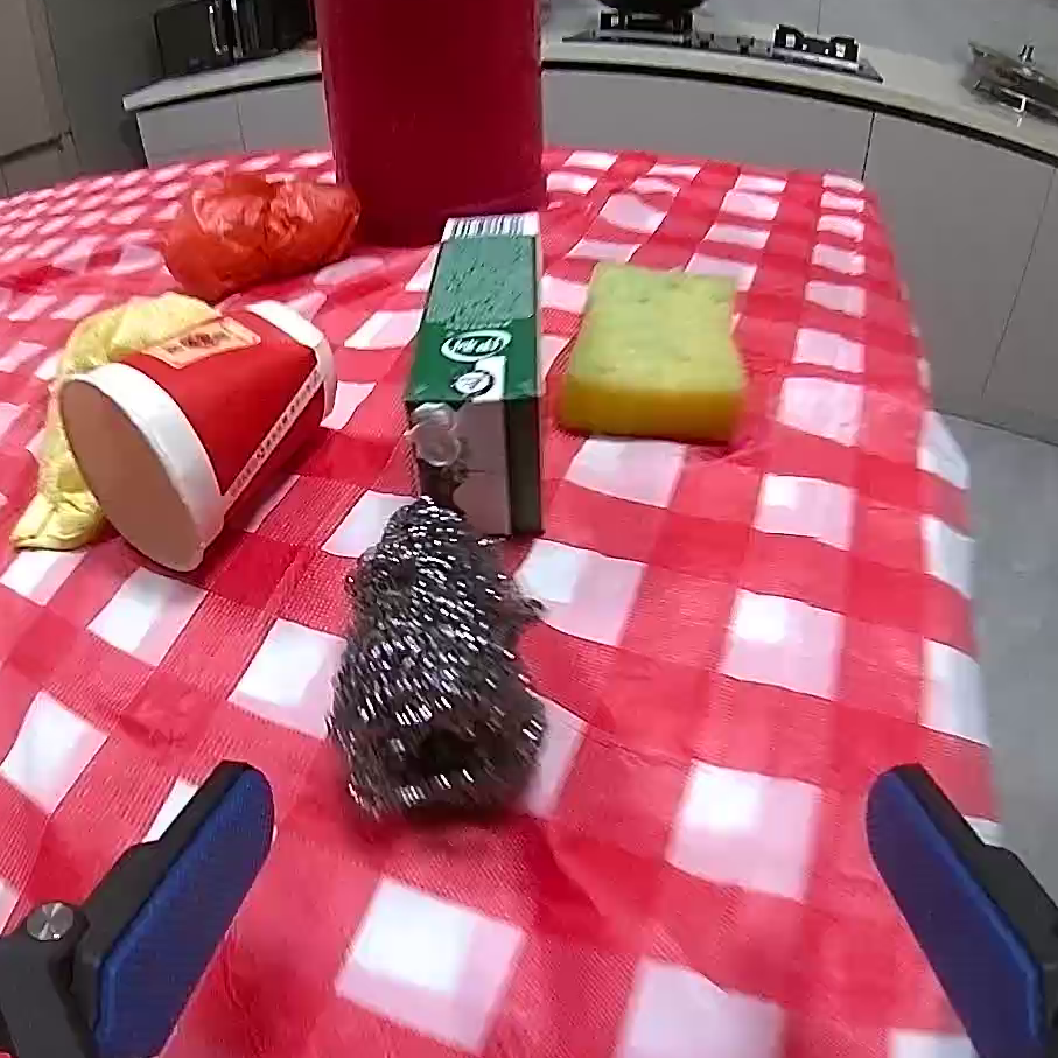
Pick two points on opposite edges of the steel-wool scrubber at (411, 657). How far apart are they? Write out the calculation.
True span ≈ 3.8 cm
Endpoints: (342, 659), (515, 655)
Span in pixels = √((515 − 342)² + (659 − 655)²) = 173 px
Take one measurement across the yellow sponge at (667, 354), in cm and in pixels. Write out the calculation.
True span ≈ 6.4 cm
Endpoints: (567, 347), (742, 360)
Span in pixels = √((742 − 567)² + (360 − 347)²) = 175 px
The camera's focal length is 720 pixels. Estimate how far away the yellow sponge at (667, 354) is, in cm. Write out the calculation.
Distance from the camera = focal length × true span ÷ span in pixels = 720 × 6.4 ÷ 175 = 26.3 cm
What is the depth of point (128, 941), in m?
0.063
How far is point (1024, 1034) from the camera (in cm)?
5.4
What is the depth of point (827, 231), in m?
0.392
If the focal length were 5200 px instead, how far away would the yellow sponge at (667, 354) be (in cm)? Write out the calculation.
Distance from the camera = focal length × true span ÷ span in pixels = 5200 × 6.4 ÷ 175 = 190.2 cm
